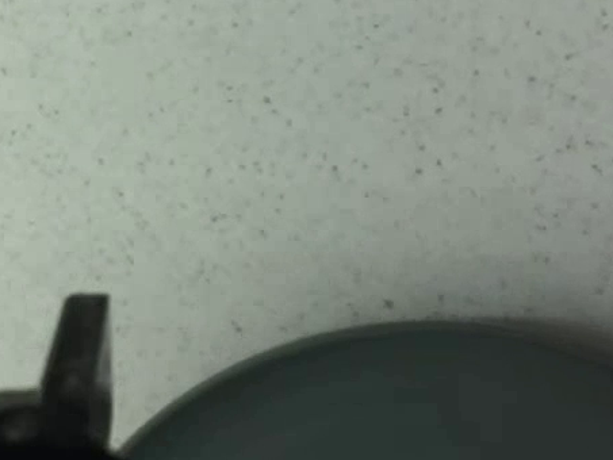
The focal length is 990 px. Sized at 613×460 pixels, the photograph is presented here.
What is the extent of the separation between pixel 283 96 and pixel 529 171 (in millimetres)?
80

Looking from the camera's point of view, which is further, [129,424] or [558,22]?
[129,424]

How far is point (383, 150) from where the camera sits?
0.317 meters

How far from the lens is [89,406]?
12.5 cm

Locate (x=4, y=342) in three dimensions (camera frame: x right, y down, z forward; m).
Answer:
(-0.104, 0.039, 0.334)

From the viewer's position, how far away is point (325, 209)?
322mm

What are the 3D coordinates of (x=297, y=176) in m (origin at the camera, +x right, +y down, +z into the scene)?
(-0.004, -0.017, 0.319)

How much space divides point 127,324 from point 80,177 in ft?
0.173

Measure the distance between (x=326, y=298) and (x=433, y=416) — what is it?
0.050m

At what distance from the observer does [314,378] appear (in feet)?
1.038

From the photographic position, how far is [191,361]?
336mm

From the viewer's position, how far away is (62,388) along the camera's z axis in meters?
0.124

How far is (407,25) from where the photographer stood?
30.6cm

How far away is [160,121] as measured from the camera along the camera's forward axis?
0.314 metres

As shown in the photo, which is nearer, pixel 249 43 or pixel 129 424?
pixel 249 43

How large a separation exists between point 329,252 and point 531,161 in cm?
6.8

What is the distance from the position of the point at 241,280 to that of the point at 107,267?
4.5 cm

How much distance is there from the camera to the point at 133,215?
12.70 inches

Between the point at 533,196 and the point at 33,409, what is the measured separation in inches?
9.06

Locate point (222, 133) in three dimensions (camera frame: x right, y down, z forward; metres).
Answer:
(-0.027, -0.031, 0.315)
